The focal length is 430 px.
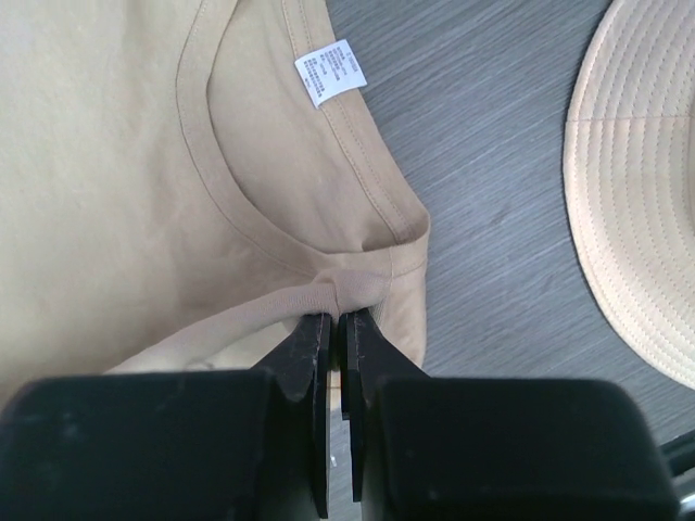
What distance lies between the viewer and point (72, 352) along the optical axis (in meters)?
0.266

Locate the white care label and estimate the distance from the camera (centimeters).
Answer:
(329, 73), 23.5 centimeters

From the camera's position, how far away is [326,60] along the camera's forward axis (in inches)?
9.23

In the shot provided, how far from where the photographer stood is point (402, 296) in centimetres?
25.2

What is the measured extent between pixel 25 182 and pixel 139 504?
288mm

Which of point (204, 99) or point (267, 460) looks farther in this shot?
point (204, 99)

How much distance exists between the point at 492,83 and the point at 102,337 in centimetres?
27.8

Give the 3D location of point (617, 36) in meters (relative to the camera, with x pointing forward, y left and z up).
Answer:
(0.223, -0.142, 0.118)

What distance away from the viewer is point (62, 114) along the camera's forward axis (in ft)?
0.790

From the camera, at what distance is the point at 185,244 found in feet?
0.820

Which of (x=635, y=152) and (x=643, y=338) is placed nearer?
(x=635, y=152)

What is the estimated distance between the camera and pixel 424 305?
25.6cm

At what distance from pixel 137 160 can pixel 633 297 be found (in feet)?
0.991

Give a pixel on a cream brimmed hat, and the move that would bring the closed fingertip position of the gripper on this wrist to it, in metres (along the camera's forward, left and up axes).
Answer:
(641, 195), offset (0.080, -0.162, 0.053)

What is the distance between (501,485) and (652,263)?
0.268 m

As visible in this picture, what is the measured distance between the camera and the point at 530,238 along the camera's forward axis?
0.251 meters

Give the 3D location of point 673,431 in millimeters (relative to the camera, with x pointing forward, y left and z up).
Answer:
(272, -210, -111)

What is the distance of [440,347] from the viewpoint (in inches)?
10.37

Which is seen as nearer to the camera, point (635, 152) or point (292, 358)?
point (292, 358)
